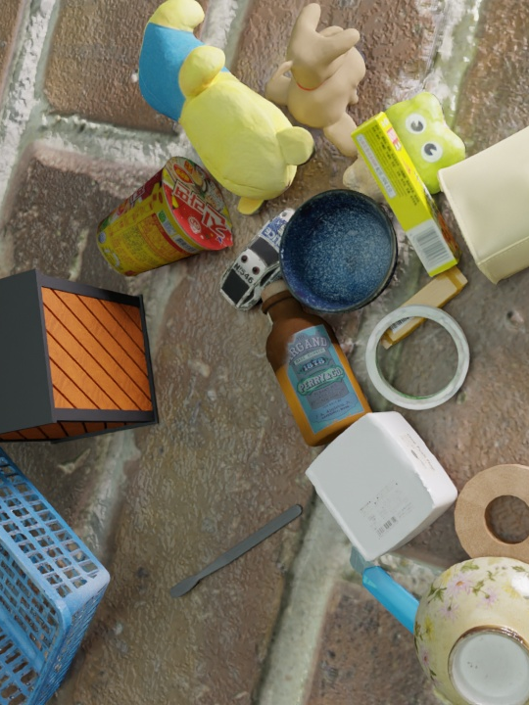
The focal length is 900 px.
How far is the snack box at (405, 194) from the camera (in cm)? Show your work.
Opposite edges: (366, 122), (448, 270)
Actual span ≈ 15.1 cm
Apparent span = sqrt((448 - 366)^2 + (270 - 122)^2) = 169 px
Distance from the camera = focal length * actual span / apparent span = 900 * 15.1 / 169 = 80.4 cm
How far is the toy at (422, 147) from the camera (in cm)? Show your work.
Opposite edges: (434, 94), (368, 195)
Actual span ≈ 11.2 cm
Apparent span = sqrt((434 - 368)^2 + (195 - 94)^2) = 121 px
Distance from the camera = focal length * actual span / apparent span = 900 * 11.2 / 121 = 83.3 cm
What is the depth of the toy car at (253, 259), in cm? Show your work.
Opposite edges: (294, 211), (223, 296)
Actual span ≈ 10.9 cm
Apparent span = sqrt((294 - 223)^2 + (296 - 211)^2) = 111 px
Distance from the camera = focal length * actual span / apparent span = 900 * 10.9 / 111 = 88.4 cm
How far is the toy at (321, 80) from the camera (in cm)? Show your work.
Opposite edges: (265, 88), (357, 150)
Actual span ≈ 10.4 cm
Apparent span = sqrt((357 - 265)^2 + (150 - 88)^2) = 111 px
Distance from the camera = focal length * actual span / apparent span = 900 * 10.4 / 111 = 84.3 cm
